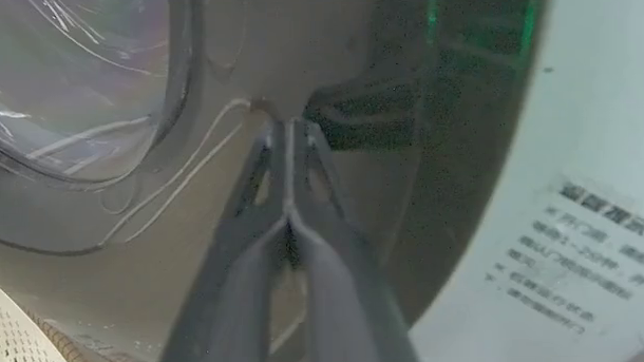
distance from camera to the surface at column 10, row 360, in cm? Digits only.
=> 50.9
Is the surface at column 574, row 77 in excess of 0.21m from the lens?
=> no
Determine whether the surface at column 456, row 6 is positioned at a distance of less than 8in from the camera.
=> yes
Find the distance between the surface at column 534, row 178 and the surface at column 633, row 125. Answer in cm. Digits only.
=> 2.6
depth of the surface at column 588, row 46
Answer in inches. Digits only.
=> 4.1
